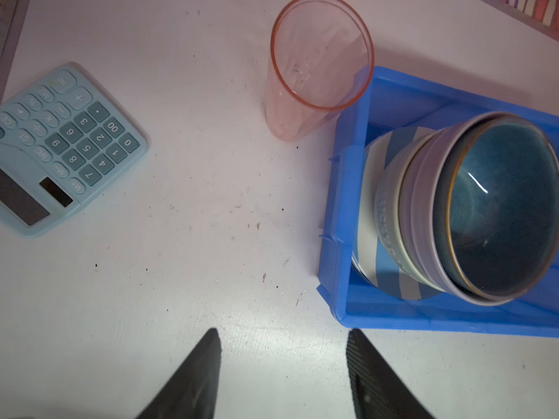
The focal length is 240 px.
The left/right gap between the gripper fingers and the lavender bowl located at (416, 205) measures 10.9 cm to the right.
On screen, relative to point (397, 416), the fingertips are higher.
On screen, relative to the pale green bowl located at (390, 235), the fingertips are lower.
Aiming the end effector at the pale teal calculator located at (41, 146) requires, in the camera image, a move up.
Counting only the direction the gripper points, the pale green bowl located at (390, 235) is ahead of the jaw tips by 13.0 cm.
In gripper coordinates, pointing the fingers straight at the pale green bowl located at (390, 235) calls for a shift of 10.3 cm to the right and 3.6 cm down.
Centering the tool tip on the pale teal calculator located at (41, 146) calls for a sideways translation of 24.8 cm to the left.
